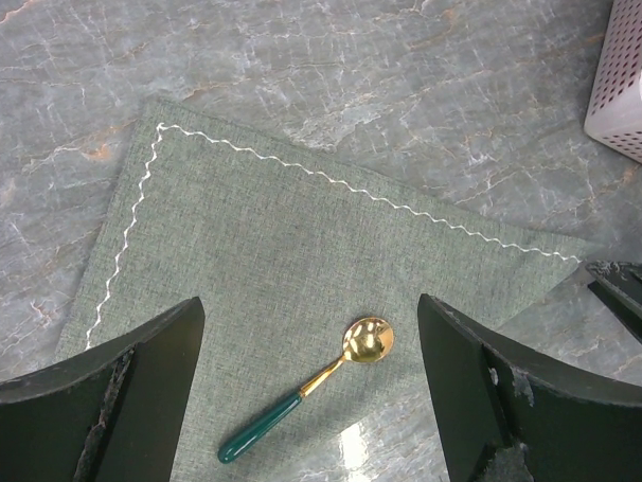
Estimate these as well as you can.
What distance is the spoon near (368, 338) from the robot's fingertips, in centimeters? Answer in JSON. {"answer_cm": 24.9}
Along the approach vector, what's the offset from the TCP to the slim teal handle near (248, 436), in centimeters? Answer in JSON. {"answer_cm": 2.4}
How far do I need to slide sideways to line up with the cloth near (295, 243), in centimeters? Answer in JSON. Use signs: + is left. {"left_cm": 1.6}
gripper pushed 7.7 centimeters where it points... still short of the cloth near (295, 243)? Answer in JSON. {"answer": true}
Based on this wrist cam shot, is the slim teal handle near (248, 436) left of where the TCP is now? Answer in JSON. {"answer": true}
